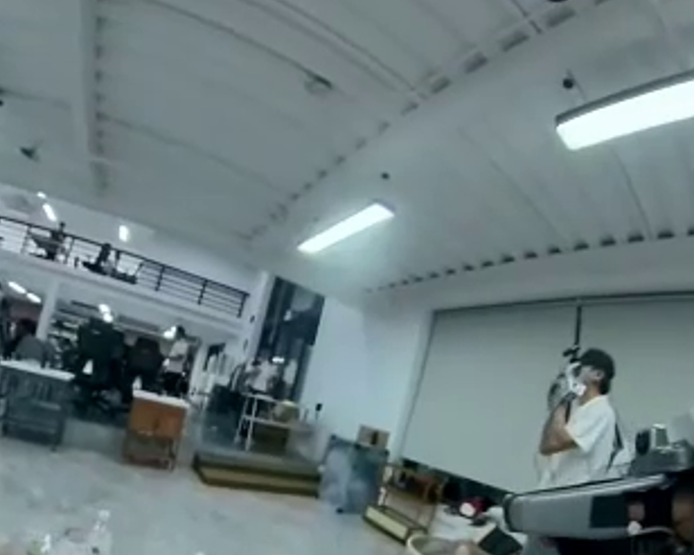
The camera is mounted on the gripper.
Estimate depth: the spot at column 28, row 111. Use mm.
2153 mm
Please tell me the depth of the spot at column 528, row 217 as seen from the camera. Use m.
2.724 m
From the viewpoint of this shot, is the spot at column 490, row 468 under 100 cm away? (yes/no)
no
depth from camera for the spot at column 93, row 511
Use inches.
57.7 in
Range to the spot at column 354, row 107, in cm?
218.2 cm
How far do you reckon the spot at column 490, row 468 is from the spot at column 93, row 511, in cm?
336.6 cm
